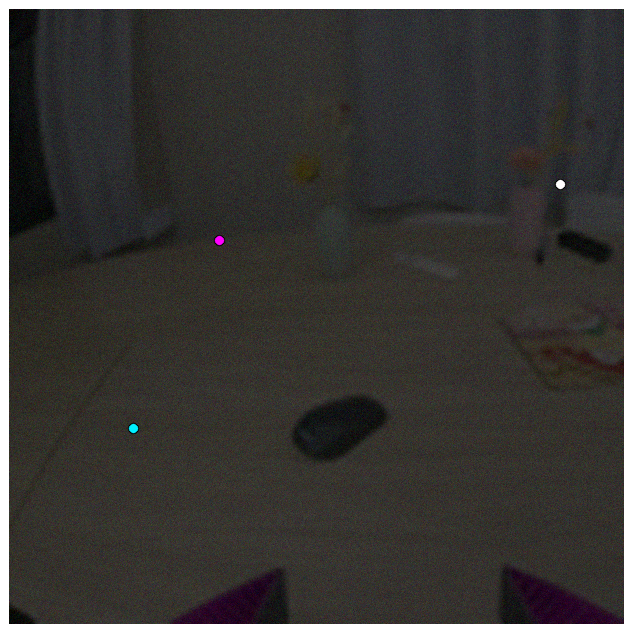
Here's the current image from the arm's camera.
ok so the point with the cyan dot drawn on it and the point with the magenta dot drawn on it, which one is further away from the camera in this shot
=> the point with the magenta dot drawn on it
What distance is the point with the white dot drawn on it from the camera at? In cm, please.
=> 125.3 cm
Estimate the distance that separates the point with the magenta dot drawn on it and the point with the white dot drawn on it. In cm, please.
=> 105.4 cm
